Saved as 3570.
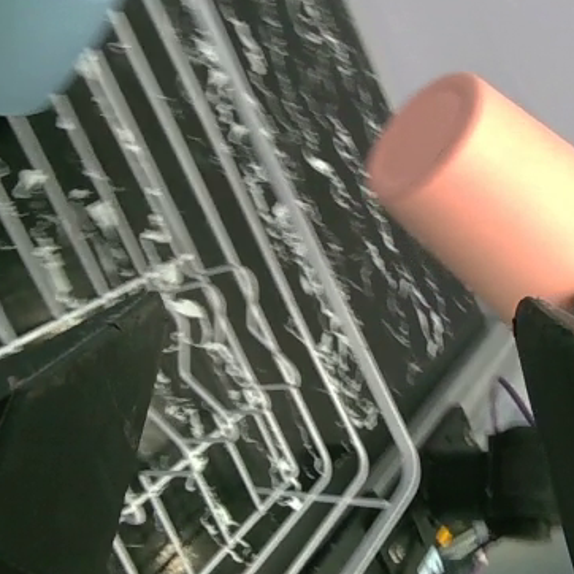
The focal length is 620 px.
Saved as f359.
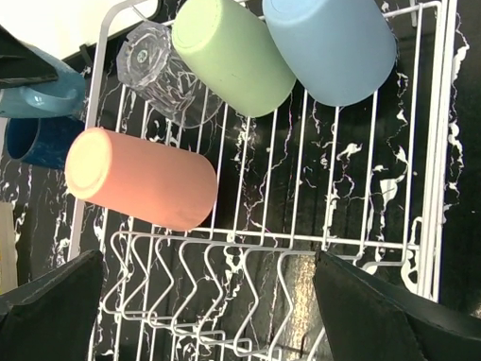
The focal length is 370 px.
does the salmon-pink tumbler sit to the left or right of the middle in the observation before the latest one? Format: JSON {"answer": "right"}
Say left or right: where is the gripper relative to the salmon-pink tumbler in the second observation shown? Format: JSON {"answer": "right"}
